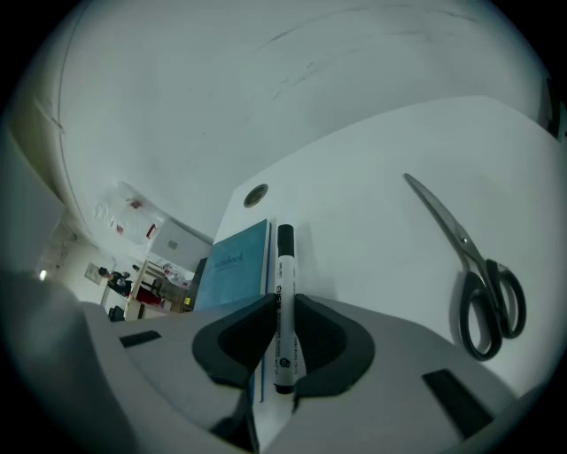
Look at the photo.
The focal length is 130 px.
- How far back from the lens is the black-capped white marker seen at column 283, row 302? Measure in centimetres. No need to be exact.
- The camera is 10 centimetres from the black-capped white marker seen at column 283, row 302.
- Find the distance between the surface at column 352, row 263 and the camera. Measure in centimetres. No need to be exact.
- It's roughly 11 centimetres from the lens.
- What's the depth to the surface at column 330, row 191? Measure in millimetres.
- Estimated at 171 millimetres.
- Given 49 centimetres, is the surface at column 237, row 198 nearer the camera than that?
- Yep
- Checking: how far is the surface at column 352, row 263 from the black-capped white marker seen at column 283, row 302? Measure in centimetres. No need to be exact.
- roughly 7 centimetres
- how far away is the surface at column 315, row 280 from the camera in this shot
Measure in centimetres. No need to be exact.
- I'd say 12 centimetres.
